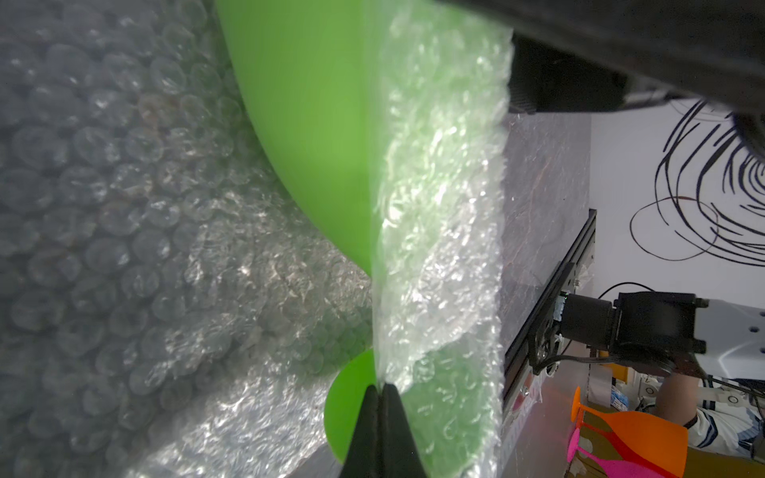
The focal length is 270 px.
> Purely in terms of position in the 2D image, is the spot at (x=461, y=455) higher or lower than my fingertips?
Lower
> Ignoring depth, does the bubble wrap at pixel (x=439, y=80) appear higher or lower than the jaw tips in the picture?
Higher
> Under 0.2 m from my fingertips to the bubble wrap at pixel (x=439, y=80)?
Yes
